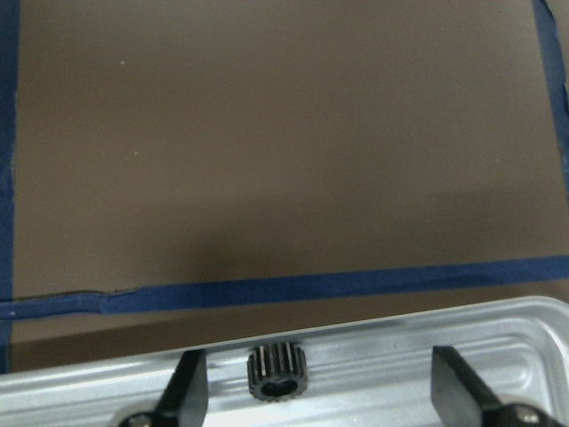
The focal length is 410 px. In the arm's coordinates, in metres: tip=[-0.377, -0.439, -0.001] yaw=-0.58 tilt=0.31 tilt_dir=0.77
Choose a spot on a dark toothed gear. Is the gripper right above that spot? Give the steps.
Dark toothed gear: at (276, 365)
Going straight down, the gripper lands at: (316, 362)
Error right in the image ≈ -0.017 m
Error up in the image ≈ 0.002 m
Image right, in the arm's axes = (cos(yaw), sin(yaw)) = (cos(-0.58), sin(-0.58)) = (0.836, -0.548)
Image up, in the arm's axes = (-sin(yaw), cos(yaw)) = (0.548, 0.836)
Move = error right × image right + error up × image up = -0.017 × (0.836, -0.548) + 0.002 × (0.548, 0.836) = (-0.013, 0.011) m
Target = tip + move = (-0.377, -0.439) + (-0.013, 0.011) = (-0.390, -0.428) m
Distance to move = √((-0.013)² + 0.011²) = 0.017 m
Lined up (within 0.02 m)? 0.017 < 0.02, so yes
